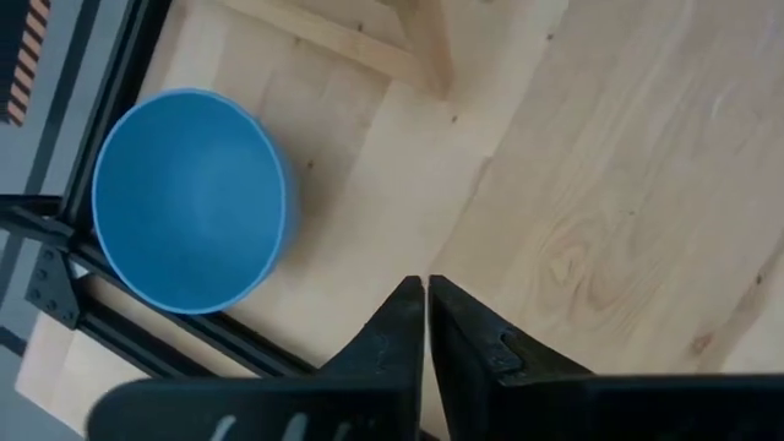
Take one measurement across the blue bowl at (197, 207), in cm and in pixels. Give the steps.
Actual size ≈ 14.5 cm
Edges: (118, 273), (261, 129)
Apparent size = √((261 - 118)² + (273 - 129)²) = 203 px
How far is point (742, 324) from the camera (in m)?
0.259
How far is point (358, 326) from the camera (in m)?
0.315
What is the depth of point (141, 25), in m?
0.326
